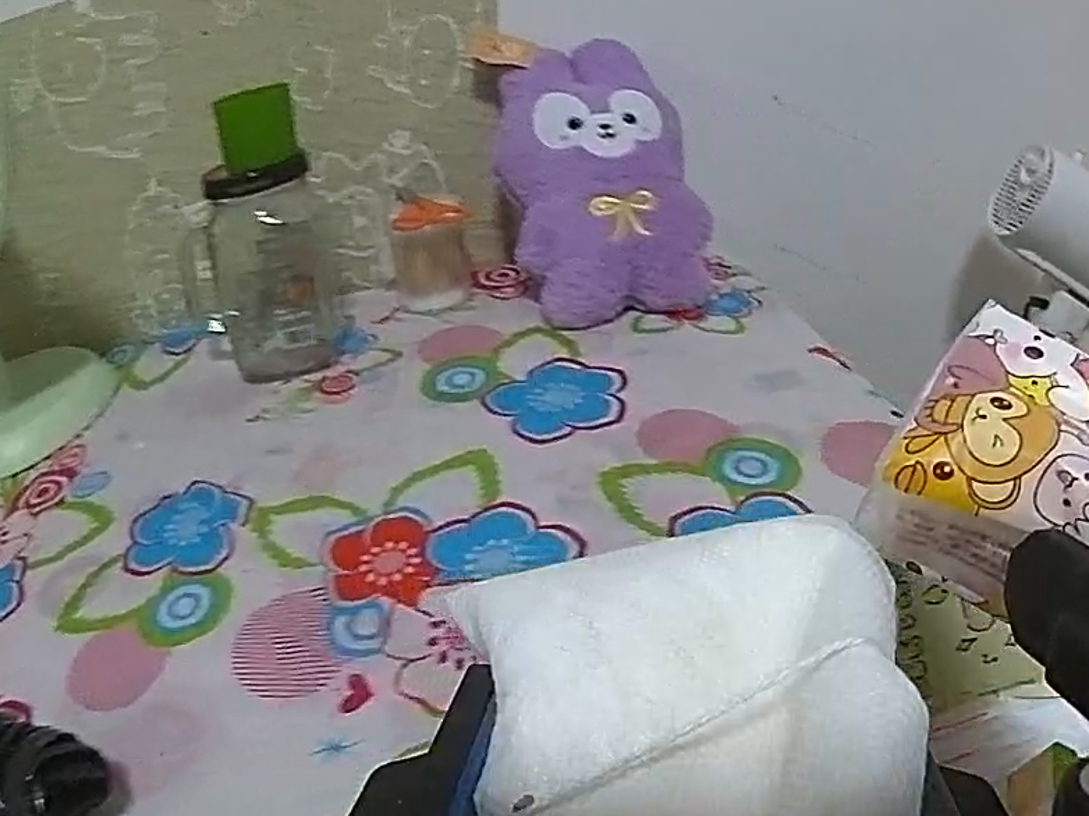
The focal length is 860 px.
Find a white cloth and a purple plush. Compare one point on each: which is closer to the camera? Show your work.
White cloth: pixel (701, 787), depth ≈ 9.2 cm
Purple plush: pixel (614, 227), depth ≈ 55.6 cm
Compare the depths: 9.2 < 55.6
Closer to the camera: white cloth
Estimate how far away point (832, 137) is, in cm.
72.5
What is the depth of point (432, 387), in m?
0.511
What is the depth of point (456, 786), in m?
0.089
